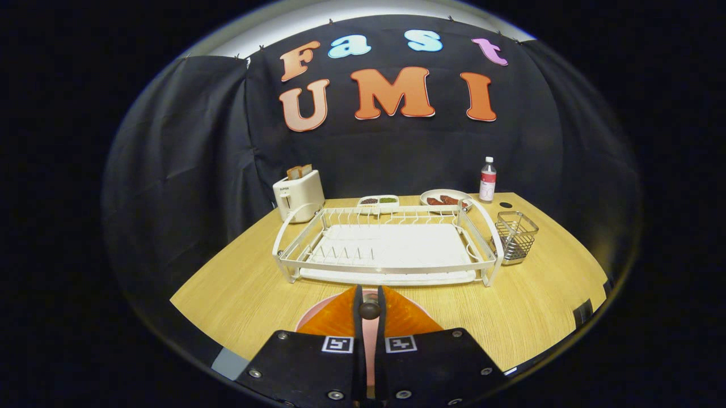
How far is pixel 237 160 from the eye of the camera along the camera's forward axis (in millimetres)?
788

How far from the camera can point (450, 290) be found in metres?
0.28

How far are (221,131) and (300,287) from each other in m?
0.99

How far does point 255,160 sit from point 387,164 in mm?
719

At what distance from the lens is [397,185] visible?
830mm

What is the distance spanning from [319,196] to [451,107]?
27.63 inches

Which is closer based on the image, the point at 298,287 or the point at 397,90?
the point at 298,287

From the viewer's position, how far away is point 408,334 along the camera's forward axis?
7.6cm

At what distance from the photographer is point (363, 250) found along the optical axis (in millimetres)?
427

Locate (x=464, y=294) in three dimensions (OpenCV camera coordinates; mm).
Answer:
(169, 165, 261)

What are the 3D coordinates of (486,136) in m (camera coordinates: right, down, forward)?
(0.536, -0.389, 0.643)

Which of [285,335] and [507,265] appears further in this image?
[507,265]

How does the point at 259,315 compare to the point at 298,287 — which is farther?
the point at 298,287

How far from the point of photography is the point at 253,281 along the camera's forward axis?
335 mm

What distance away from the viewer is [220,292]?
279 millimetres

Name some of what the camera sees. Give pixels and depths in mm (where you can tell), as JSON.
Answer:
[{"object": "pink plate", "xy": [370, 340]}, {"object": "spoon", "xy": [369, 310], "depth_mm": 104}]

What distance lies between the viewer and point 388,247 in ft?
1.41

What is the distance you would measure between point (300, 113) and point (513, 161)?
1.06m
